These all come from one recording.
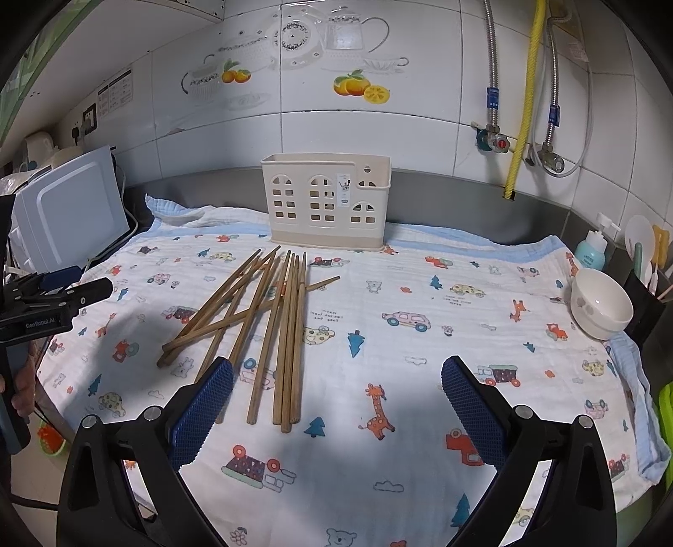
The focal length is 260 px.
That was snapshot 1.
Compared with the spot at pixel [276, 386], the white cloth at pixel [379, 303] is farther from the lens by 9.7 cm.
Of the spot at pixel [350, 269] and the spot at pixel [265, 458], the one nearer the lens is the spot at pixel [265, 458].
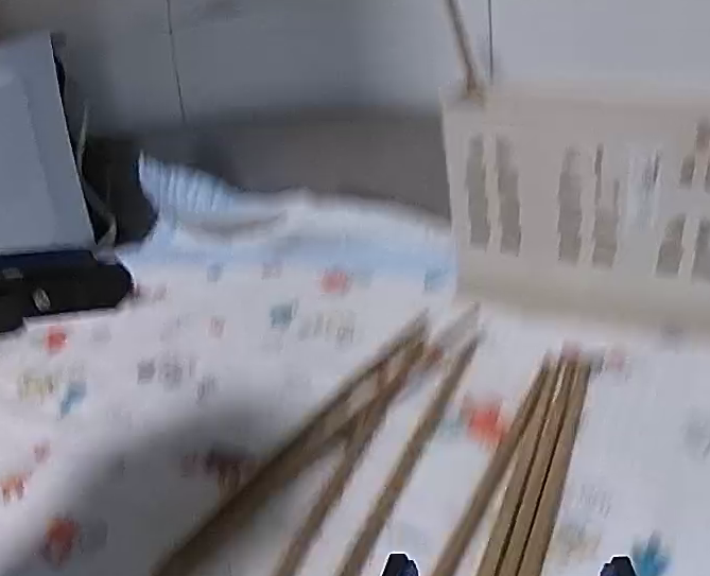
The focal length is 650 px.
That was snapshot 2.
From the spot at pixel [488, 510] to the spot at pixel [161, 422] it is 20.6 cm.
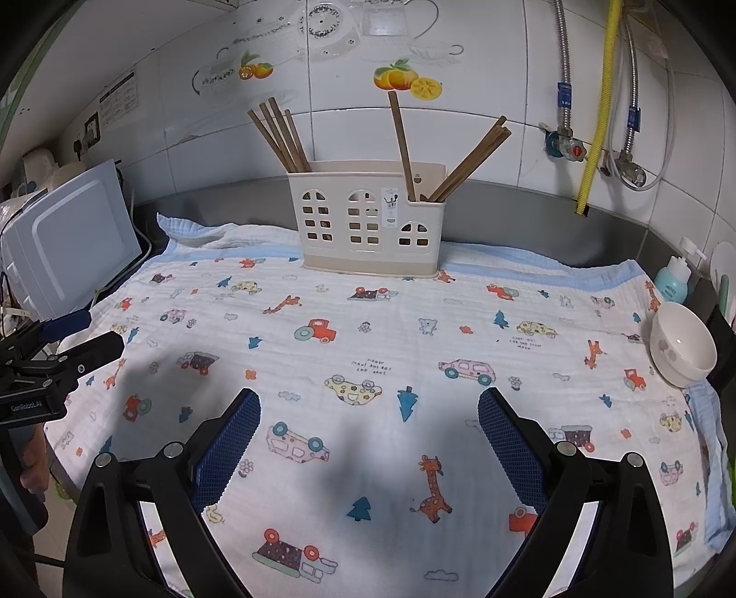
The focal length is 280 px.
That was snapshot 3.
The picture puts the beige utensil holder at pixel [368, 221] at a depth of 33.1 cm.
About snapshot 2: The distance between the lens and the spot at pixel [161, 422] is 37.8 cm.
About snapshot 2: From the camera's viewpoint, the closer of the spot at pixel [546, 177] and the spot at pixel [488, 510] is the spot at pixel [488, 510].
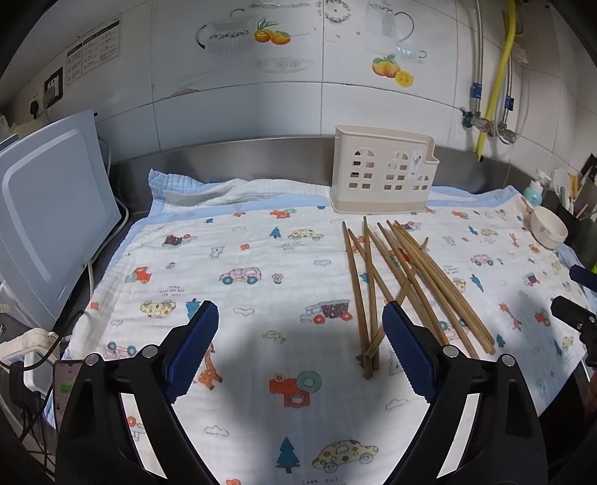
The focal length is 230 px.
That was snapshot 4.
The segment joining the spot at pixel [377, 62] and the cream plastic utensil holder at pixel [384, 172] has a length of 23.9 cm.
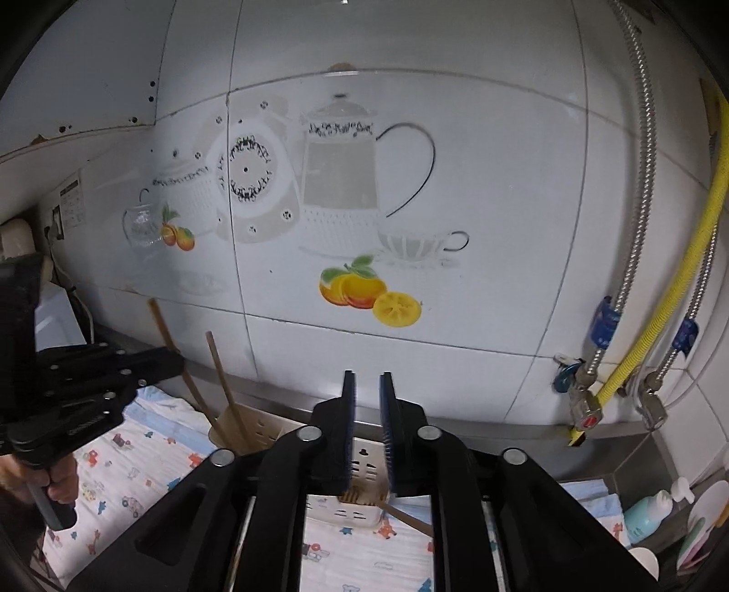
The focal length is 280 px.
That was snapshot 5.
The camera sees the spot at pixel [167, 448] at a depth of 34.3 cm.
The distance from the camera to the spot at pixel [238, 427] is 28.3 cm.
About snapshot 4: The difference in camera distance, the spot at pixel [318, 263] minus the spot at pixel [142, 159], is -7.5 cm.
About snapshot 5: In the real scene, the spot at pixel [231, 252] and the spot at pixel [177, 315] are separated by 16.3 cm, point to point.
